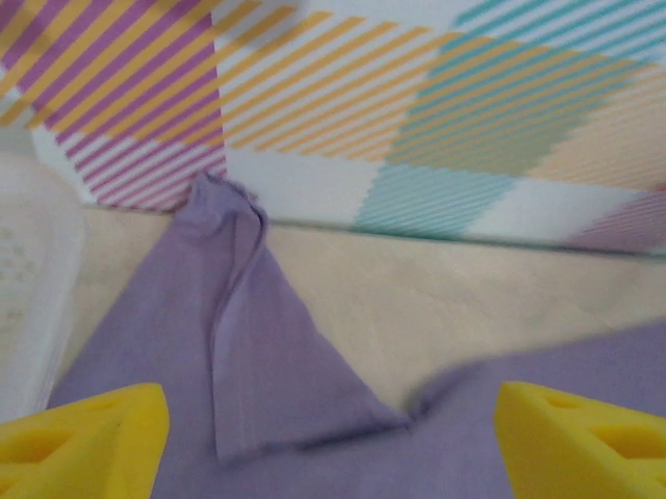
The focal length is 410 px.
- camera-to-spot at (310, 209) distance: 279 millimetres.
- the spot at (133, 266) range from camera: 262 millimetres.
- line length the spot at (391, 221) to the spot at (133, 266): 177 millimetres.
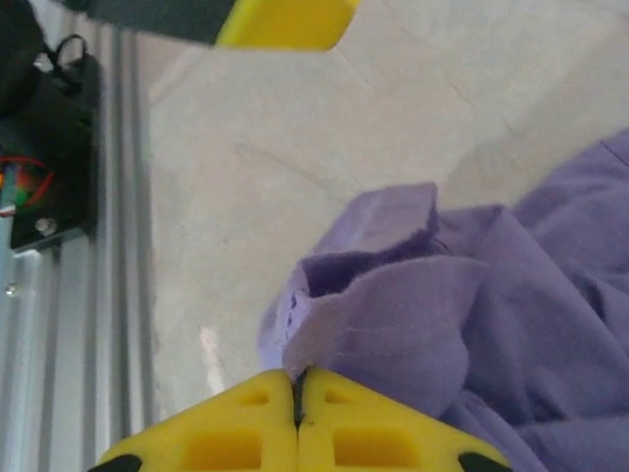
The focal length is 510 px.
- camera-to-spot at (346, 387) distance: 85 millimetres.
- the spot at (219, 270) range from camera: 320 millimetres.
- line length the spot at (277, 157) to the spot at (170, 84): 138 millimetres.
